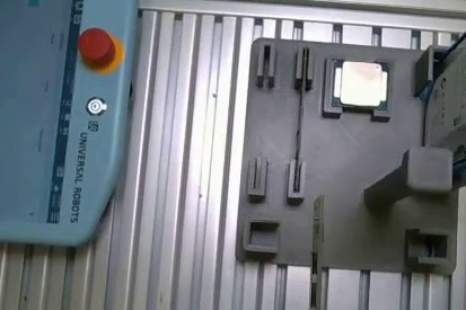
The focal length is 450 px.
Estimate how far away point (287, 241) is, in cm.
41.8
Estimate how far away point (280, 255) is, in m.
0.417
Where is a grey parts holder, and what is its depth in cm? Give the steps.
Location: (348, 144)
Edges: (344, 269), (361, 46)
Size in pixels = sqrt((361 - 344)^2 + (269 - 46)^2) = 224 px
Physical size: about 21.8 cm
Depth = focal length * physical size / size in pixels = 450 * 21.8 / 224 = 43.8 cm
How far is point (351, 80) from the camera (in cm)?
41.6
